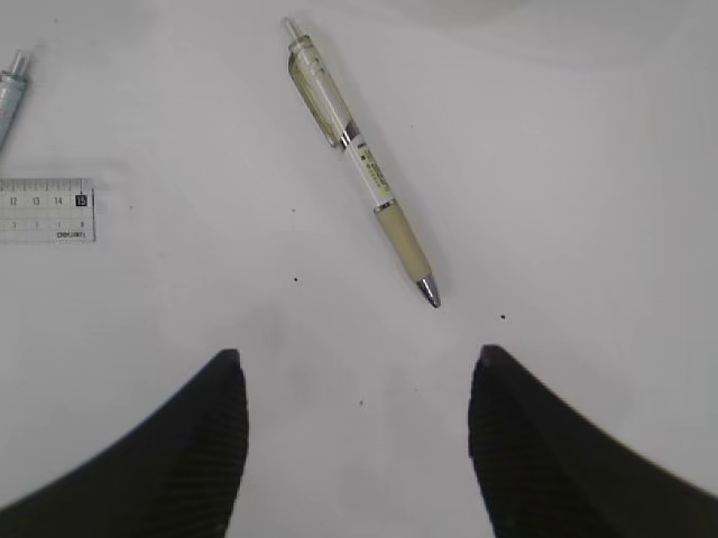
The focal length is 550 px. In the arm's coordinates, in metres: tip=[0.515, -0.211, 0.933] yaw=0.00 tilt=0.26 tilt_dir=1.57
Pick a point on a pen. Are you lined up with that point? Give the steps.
Pen: pixel (310, 75)
Going straight down, the gripper lands at: (351, 252)
Gap right in the picture ≈ -0.018 m
Gap up in the picture ≈ 0.081 m
Picture right, in the arm's axes = (cos(yaw), sin(yaw)) = (cos(0.00), sin(0.00)) = (1.000, 0.000)
Picture up, in the arm's axes = (-sin(yaw), cos(yaw)) = (0.000, 1.000)
Move = gap right · picture right + gap up · picture up = -0.018 · (1.000, 0.000) + 0.081 · (0.000, 1.000) = (-0.018, 0.081) m
New position = tip + move = (0.515, -0.211) + (-0.018, 0.081) = (0.497, -0.130) m
Length of the move = √((-0.018)² + 0.081²) = 0.083 m
Lined up (within 0.02 m)? 0.083 ≥ 0.02, so no
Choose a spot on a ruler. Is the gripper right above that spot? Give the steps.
Ruler: pixel (40, 210)
Going straight down, the gripper lands at: (351, 252)
Gap right in the picture ≈ -0.144 m
Gap up in the picture ≈ 0.021 m
Picture right, in the arm's axes = (cos(yaw), sin(yaw)) = (cos(0.00), sin(0.00)) = (1.000, 0.000)
Picture up, in the arm's axes = (-sin(yaw), cos(yaw)) = (0.000, 1.000)
Move = gap right · picture right + gap up · picture up = -0.144 · (1.000, 0.000) + 0.021 · (0.000, 1.000) = (-0.144, 0.021) m
New position = tip + move = (0.515, -0.211) + (-0.144, 0.021) = (0.371, -0.190) m
Length of the move = √((-0.144)² + 0.021²) = 0.146 m
Lined up (within 0.02 m)? 0.146 ≥ 0.02, so no
